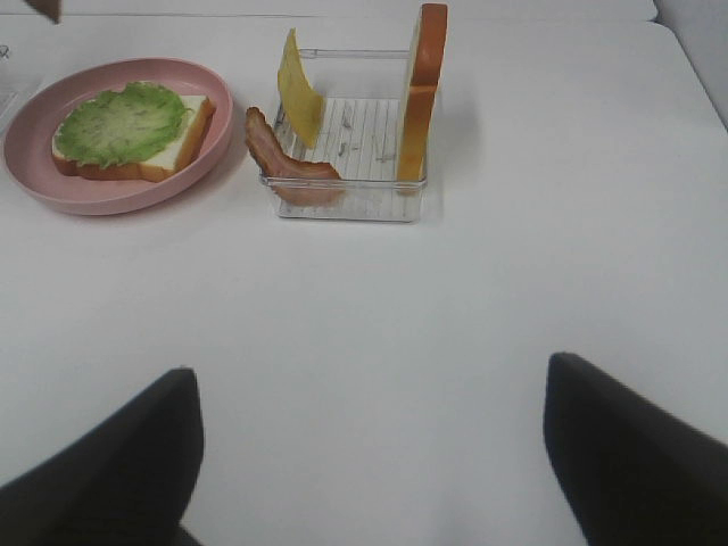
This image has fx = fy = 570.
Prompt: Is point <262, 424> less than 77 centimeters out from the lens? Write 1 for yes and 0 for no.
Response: 1

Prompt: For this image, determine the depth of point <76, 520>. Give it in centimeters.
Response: Looks like 7.0 centimeters.

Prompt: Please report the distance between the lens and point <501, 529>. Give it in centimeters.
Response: 32.2 centimeters or so.

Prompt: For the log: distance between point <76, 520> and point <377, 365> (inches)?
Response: My estimate is 12.8 inches.

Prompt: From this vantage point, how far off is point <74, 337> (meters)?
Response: I'd estimate 0.413 meters.

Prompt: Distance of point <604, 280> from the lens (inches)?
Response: About 16.9 inches.

